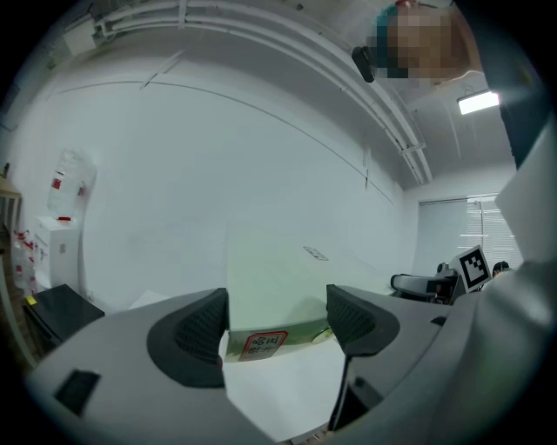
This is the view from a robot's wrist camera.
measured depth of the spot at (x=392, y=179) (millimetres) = 1607
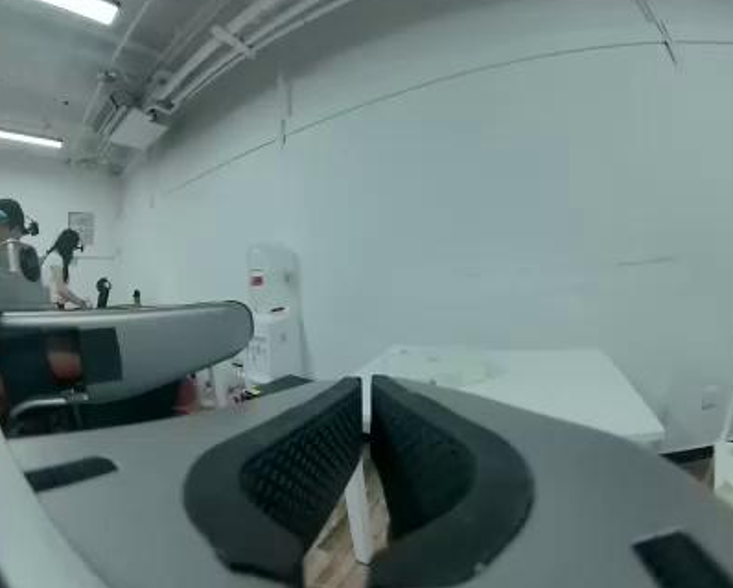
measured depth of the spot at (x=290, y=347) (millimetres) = 1866
